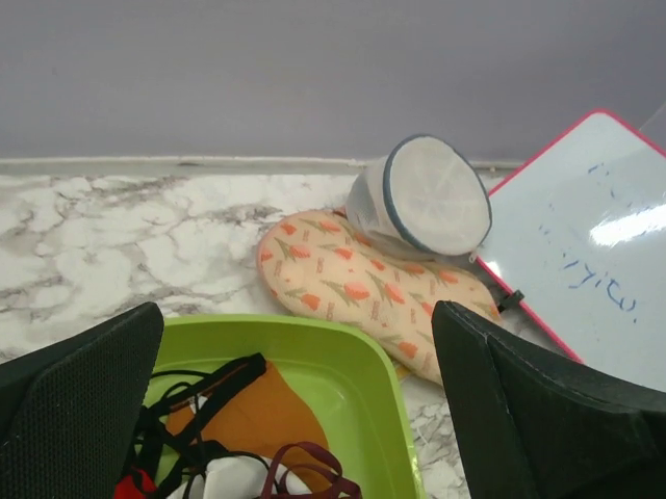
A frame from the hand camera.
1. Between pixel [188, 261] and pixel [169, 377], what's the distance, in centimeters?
around 15.7 centimeters
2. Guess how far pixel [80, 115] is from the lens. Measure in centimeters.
around 56.3 centimeters
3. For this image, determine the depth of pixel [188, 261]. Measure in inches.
around 21.6 inches
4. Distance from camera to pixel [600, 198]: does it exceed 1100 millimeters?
no
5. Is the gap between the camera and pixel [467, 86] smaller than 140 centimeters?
yes
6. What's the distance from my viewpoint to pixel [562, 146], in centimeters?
around 65.6 centimeters
